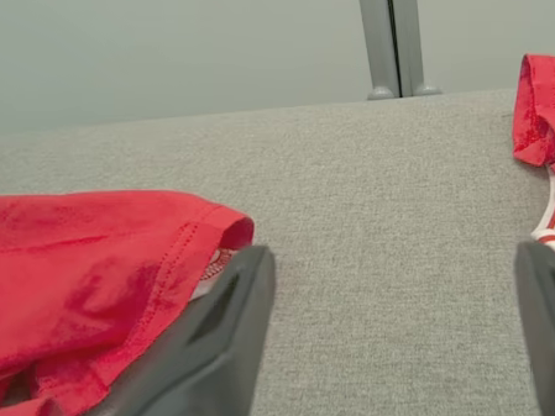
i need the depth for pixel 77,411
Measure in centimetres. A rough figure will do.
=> I'd estimate 26 centimetres.
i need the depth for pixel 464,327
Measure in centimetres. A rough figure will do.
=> It's roughly 26 centimetres from the lens.
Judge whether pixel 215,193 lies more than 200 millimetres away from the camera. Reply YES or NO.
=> YES
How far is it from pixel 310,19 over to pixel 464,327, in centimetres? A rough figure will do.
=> It comes to 65 centimetres.
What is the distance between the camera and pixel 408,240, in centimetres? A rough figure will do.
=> About 31 centimetres from the camera.
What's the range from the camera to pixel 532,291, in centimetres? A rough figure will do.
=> The depth is 9 centimetres.
